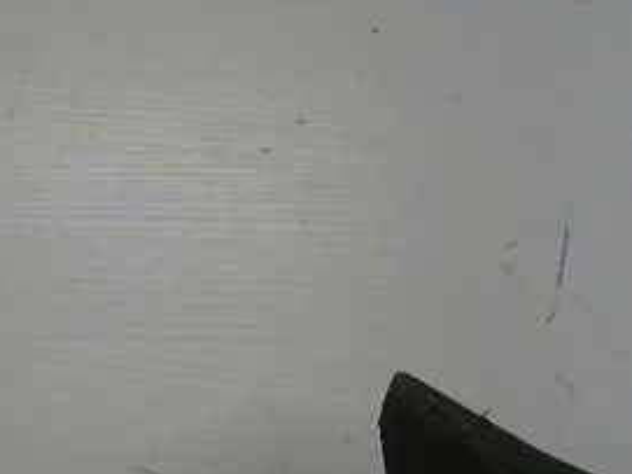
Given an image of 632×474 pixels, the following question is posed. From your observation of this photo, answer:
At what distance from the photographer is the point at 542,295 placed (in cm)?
43.7

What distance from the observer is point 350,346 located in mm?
427

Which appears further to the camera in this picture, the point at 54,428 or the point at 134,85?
the point at 134,85

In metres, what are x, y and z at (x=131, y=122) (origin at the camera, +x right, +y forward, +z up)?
(-0.090, 0.444, 0.056)

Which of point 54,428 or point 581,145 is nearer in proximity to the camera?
point 54,428

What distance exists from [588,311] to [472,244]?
59 millimetres

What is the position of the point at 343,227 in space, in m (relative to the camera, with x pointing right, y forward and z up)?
(0.012, 0.438, 0.004)

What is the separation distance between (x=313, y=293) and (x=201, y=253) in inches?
2.19

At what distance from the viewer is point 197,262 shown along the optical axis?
431 millimetres

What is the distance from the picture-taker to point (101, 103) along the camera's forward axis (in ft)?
1.461

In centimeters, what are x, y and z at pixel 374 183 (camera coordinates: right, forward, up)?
(2.6, 44.4, 2.5)

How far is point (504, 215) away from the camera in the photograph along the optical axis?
443 millimetres

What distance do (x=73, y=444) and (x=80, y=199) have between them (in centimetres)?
11.8

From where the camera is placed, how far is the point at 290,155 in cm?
44.4

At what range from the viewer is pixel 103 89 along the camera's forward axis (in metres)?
0.447

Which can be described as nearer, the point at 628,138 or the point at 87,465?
the point at 87,465

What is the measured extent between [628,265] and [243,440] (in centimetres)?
19.0

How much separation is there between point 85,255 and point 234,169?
0.083 metres

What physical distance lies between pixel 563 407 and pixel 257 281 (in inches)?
5.76

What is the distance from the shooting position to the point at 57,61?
1.473ft

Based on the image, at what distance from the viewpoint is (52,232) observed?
431mm
